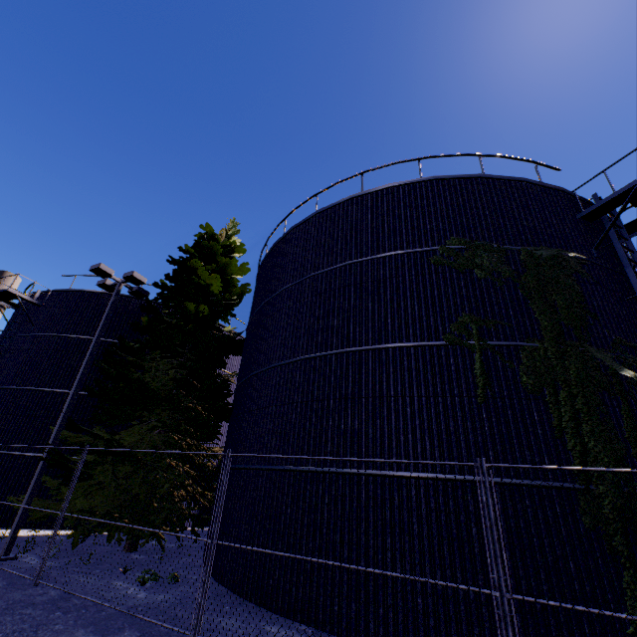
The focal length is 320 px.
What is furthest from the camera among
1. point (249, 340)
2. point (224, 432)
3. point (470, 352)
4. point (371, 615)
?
point (224, 432)

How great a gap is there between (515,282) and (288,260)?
7860 mm

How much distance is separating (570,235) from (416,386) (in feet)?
23.7

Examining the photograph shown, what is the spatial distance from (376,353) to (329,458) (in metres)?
3.38

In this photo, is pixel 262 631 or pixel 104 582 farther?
pixel 104 582

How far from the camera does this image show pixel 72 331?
1833 centimetres

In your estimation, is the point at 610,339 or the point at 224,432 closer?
the point at 610,339

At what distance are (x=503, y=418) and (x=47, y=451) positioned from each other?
13.5 m

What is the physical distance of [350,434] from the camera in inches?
313

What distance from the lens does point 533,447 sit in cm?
682

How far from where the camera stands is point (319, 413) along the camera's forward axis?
8.65 metres

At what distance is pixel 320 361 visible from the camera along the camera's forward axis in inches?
369

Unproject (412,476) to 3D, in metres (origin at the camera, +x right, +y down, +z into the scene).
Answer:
(2.06, 3.45, 6.96)

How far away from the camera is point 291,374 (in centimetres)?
991

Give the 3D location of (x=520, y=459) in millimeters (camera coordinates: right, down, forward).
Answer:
(4271, 2985, 6750)

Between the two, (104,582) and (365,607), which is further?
(104,582)

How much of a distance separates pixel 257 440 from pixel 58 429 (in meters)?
7.30

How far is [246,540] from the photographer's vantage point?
8523 mm

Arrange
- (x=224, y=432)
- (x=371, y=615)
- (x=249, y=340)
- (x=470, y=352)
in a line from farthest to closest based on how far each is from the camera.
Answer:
(x=224, y=432), (x=249, y=340), (x=470, y=352), (x=371, y=615)

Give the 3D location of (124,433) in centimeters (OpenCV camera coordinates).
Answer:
(-779, 463, 1282)

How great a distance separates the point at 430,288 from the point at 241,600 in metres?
9.31

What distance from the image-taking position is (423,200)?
1059 centimetres

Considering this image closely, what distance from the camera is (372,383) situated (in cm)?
830
